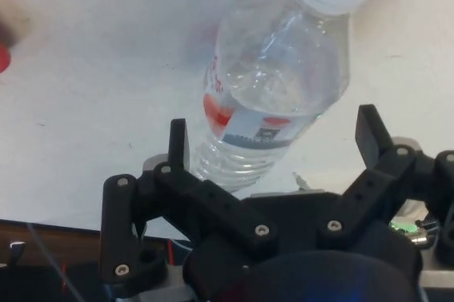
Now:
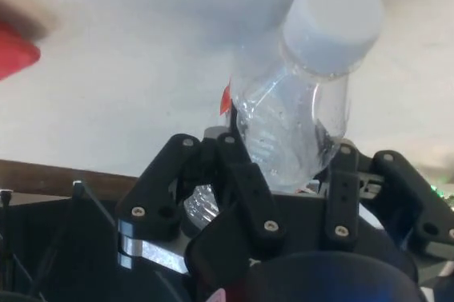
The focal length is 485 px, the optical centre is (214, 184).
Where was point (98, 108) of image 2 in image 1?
[58, 138]
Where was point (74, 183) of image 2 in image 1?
[12, 245]
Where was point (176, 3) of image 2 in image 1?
[160, 2]
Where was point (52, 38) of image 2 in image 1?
[24, 45]
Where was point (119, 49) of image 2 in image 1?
[93, 61]
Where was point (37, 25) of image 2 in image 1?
[9, 29]
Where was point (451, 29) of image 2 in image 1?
[414, 38]
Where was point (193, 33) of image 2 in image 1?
[172, 41]
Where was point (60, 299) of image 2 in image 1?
out of view
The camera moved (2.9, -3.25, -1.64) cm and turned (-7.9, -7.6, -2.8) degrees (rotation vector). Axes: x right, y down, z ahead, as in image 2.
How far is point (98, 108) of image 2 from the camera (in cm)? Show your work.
Match in image 1: (58, 138)
Lens distortion: small
With the camera's turn undone = (58, 138) rotated by (7.9, 7.6, 2.8) degrees = (128, 66)
Shift in y = 66 - 108 = -42 px
Pixels from centre = 66 - 184 = -118 px
Depth = (focal length * move down - pixels from centre * move ahead) / shift = (485 * (-3.25) - (-118) * (-1.64)) / (-42) = (-1576.25 - 193.52) / (-42) = -1769.77 / (-42) = 42.1 cm
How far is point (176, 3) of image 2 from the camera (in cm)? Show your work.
Match in image 1: (160, 2)
Lens distortion: small
With the camera's turn undone = (160, 2) rotated by (7.9, 7.6, 2.8) degrees = (234, -79)
Shift in y = -79 - 3 = -82 px
Pixels from centre = -79 - 184 = -263 px
Depth = (focal length * move down - pixels from centre * move ahead) / shift = (485 * (-3.25) - (-263) * (-1.64)) / (-82) = (-1576.25 - 431.32) / (-82) = -2007.57 / (-82) = 24.5 cm
